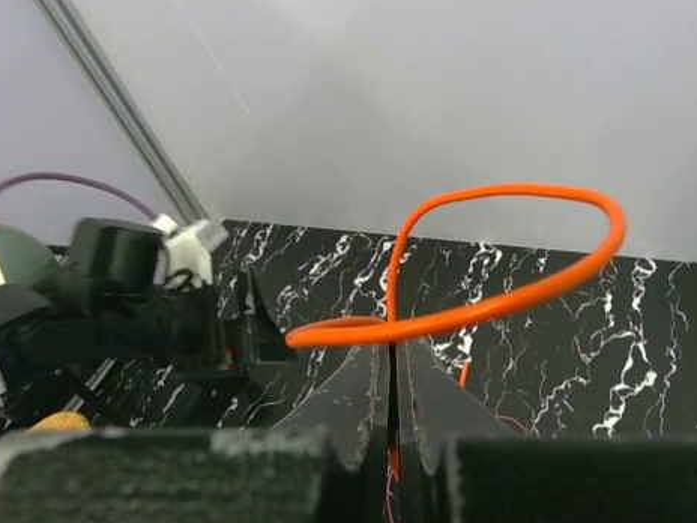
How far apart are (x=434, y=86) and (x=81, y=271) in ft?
1.418

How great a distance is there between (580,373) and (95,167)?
76.5 cm

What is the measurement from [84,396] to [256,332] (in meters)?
0.415

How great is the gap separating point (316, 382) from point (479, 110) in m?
0.404

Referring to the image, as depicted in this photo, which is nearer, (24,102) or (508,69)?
(508,69)

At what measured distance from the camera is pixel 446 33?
2.082ft

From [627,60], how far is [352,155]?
0.388m

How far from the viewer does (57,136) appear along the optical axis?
882 millimetres

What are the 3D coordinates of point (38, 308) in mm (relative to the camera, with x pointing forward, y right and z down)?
(458, -231, 35)

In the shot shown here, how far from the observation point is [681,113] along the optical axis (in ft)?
1.920

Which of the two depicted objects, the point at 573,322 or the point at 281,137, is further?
the point at 281,137

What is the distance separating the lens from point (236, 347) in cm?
58.2

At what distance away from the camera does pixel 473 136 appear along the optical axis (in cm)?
72.2

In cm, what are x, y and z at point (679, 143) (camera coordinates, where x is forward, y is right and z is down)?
(61.0, 36.2, -12.9)

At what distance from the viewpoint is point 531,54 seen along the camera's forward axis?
0.610 metres

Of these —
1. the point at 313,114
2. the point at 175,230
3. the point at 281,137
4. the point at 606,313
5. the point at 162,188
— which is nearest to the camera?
the point at 175,230

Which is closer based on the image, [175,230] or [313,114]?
[175,230]

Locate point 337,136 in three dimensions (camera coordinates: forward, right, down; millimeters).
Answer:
(822, -15, -175)

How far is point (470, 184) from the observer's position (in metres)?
0.786

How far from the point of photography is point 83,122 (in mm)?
913

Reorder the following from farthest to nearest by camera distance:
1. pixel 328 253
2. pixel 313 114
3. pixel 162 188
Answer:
pixel 162 188, pixel 328 253, pixel 313 114

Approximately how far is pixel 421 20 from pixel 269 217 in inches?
19.50

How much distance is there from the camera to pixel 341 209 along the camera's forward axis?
942 millimetres
